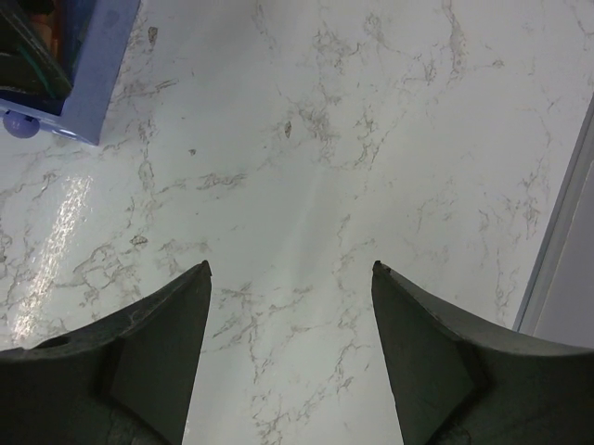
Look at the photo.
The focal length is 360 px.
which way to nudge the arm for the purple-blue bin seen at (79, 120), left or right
Left.

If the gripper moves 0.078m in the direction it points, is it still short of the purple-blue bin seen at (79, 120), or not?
Yes.

